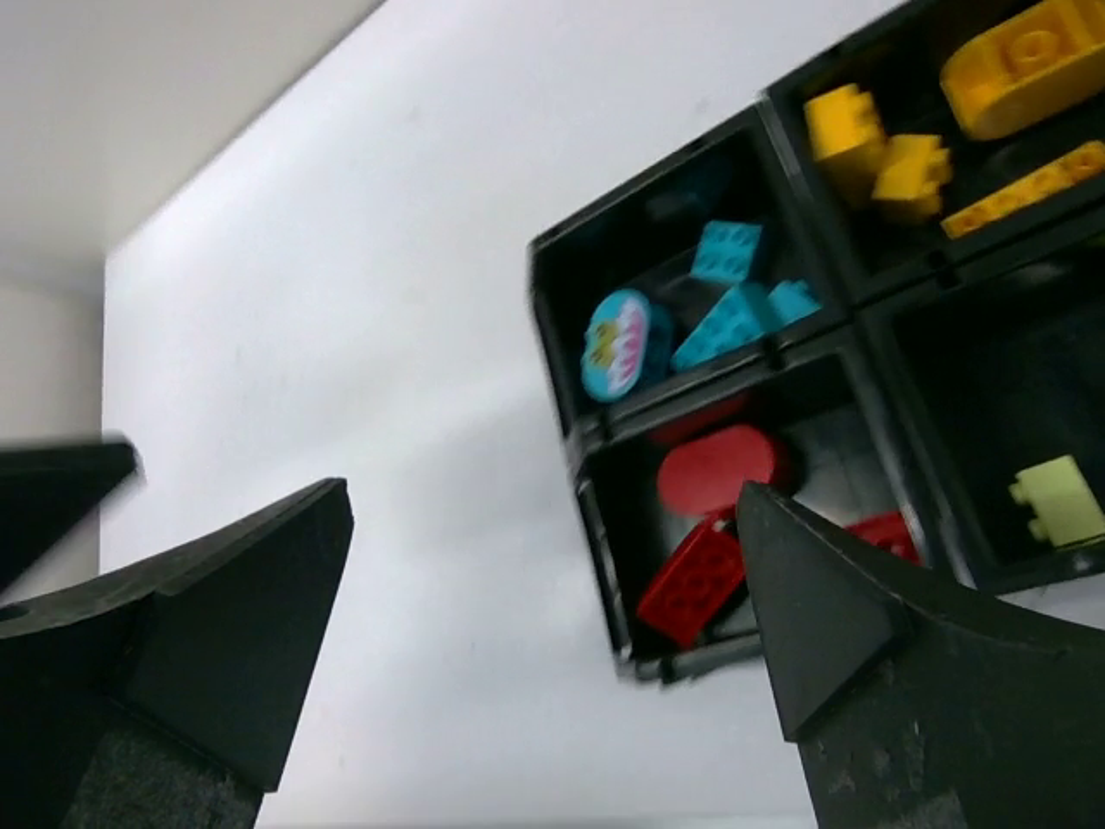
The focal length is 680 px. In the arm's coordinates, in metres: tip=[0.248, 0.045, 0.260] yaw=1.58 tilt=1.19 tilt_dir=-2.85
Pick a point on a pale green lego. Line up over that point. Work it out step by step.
Pale green lego: pixel (1059, 501)
Where the gripper would land: (835, 535)
Error right in the image ≈ 0.095 m
Error up in the image ≈ 0.009 m
Image right, in the arm's axes = (cos(yaw), sin(yaw)) = (cos(1.58), sin(1.58)) = (-0.009, 1.000)
Image up, in the arm's axes = (-sin(yaw), cos(yaw)) = (-1.000, -0.009)
Move = error right * image right + error up * image up = 0.095 * (-0.009, 1.000) + 0.009 * (-1.000, -0.009) = (-0.010, 0.095) m
Goal = tip + move = (0.248, 0.045) + (-0.010, 0.095) = (0.238, 0.140) m
Length of the move = sqrt((-0.010)^2 + 0.095^2) = 0.096 m
Lined up to begin with (within 0.02 m)? 0.096 >= 0.02, so no
